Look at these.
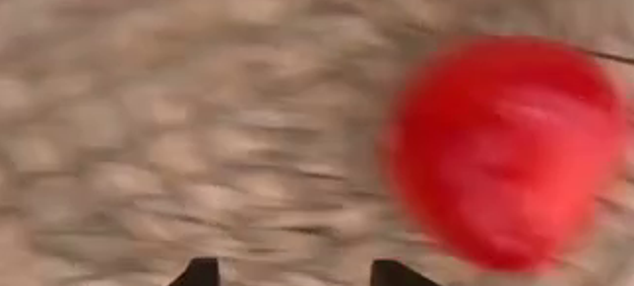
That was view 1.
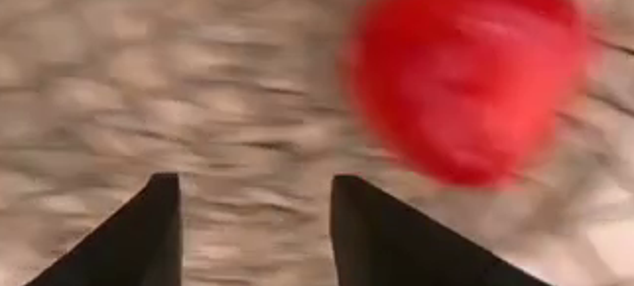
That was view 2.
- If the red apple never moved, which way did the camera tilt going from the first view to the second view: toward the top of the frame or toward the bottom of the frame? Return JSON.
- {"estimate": "toward the bottom of the frame"}
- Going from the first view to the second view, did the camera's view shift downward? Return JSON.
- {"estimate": "yes"}
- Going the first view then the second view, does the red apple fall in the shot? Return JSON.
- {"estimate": "no"}
